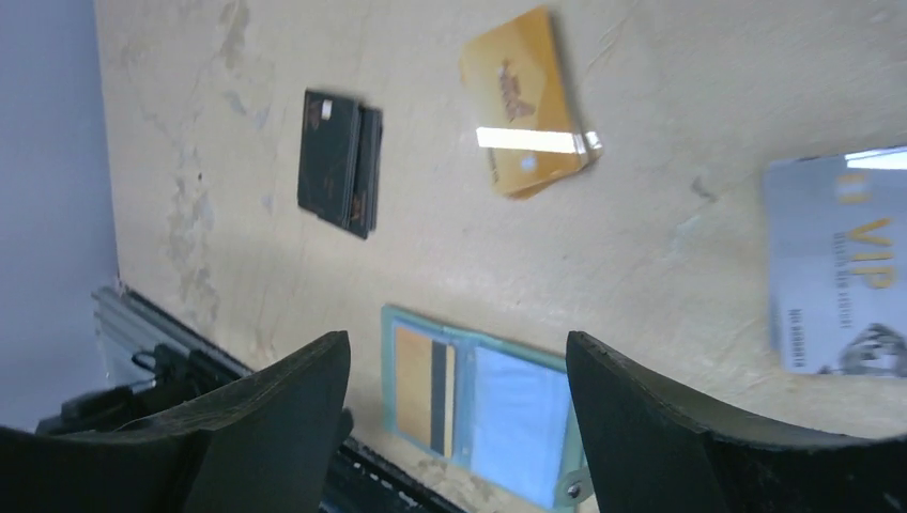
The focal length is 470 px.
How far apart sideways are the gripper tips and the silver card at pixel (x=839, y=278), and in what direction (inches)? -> Measured sideways from the fingers, the position of the silver card at pixel (x=839, y=278) is 5.9 in to the right.
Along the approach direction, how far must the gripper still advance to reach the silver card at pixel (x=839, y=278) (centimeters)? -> In the pointing direction, the distance still to close between the jaws and the silver card at pixel (x=839, y=278) is 3.6 cm.
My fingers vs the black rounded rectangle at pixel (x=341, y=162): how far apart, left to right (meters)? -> The left-right offset of the black rounded rectangle at pixel (x=341, y=162) with respect to the end effector is 0.084 m to the left.
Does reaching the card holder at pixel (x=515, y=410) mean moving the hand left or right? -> Measured against the claw, the card holder at pixel (x=515, y=410) lies right.
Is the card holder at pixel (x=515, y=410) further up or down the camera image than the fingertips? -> The card holder at pixel (x=515, y=410) is further down in the camera image.
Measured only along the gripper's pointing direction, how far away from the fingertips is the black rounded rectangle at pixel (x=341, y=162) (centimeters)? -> The forward distance from the fingertips along the tool axis to the black rounded rectangle at pixel (x=341, y=162) is 19.8 cm.
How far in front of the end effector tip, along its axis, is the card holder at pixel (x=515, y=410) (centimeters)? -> Along the gripper's pointing direction, the card holder at pixel (x=515, y=410) lies ahead of the fingertips by 4.8 cm.
